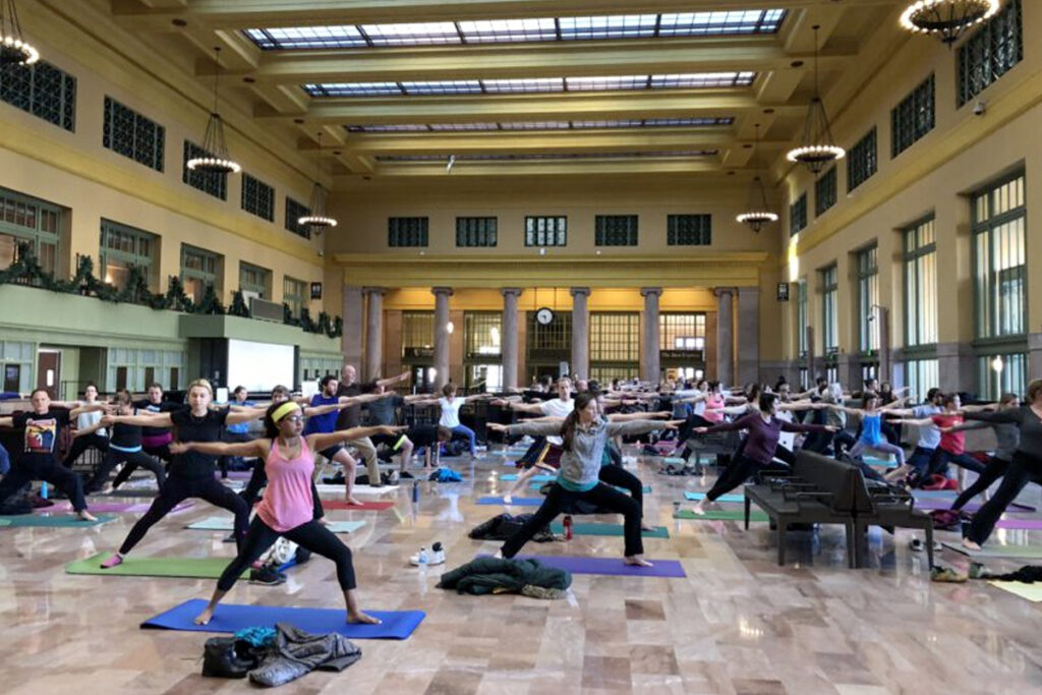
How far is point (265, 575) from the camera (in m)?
6.81
